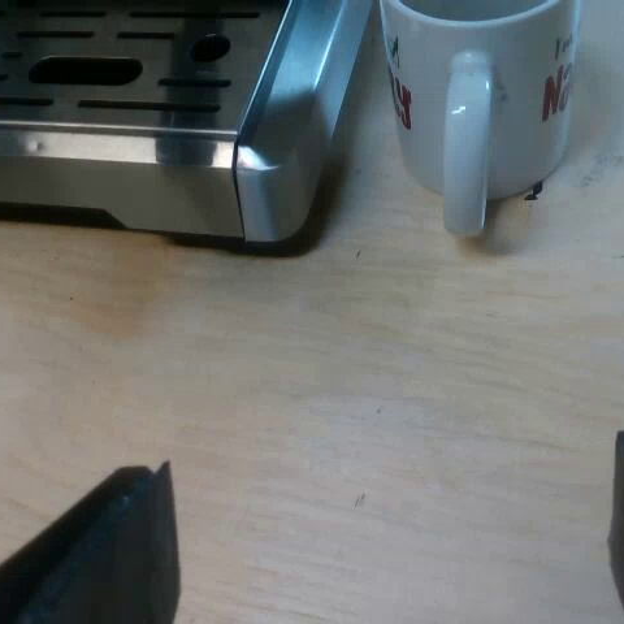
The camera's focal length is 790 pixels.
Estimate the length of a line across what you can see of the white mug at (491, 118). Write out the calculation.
Real span ≈ 7.6 cm
Edge pixels: (397, 118), (570, 118)
Apparent span = 570 - 397 = 173 px
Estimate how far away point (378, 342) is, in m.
0.333
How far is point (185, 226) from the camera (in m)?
0.356
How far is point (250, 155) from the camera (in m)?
0.327
